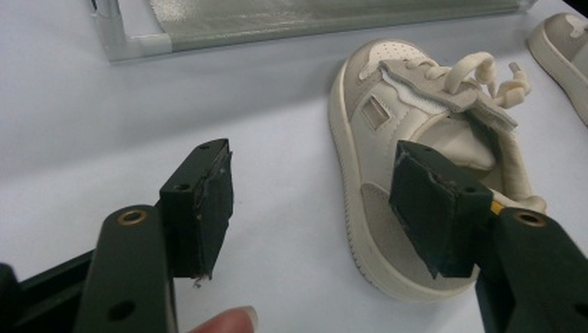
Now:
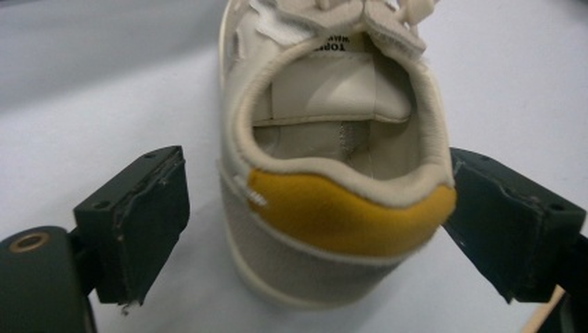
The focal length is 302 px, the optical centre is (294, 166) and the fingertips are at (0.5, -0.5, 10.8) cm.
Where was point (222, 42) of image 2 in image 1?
[342, 99]
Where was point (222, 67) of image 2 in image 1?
[346, 117]
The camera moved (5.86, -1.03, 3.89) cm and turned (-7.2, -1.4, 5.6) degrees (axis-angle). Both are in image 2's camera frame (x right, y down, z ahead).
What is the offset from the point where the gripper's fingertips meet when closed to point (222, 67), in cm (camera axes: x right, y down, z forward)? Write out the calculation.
Match in image 1: (346, 117)
Lens distortion: small
With the camera's turn undone = (346, 117) rotated by (7.2, 1.4, -5.6) degrees = (348, 71)
Shift in x = 348 - 222 = 126 px
Pixels from centre = 348 - 294 = 54 px
Depth = (focal length · move right - pixels from centre · move ahead) / shift = (302 · 5.86 - 54 · 3.89) / 126 = (1769.72 - 210.06) / 126 = 1559.66 / 126 = 12.4 cm
Right of the camera = (x - centre x) · depth / focal length = (222 - 294) · 12.4 / 302 = -3.0 cm
Down from the camera = (y - centre y) · depth / focal length = (67 - 166) · 12.4 / 302 = -4.1 cm
From the fingertips = (right, down, depth) - fingertips = (-3.0, -4.1, 12.4) - (0.5, -0.5, 10.8) = (-3.5, -3.6, 1.6) cm
If I closed now, would that point be between the fingertips? no
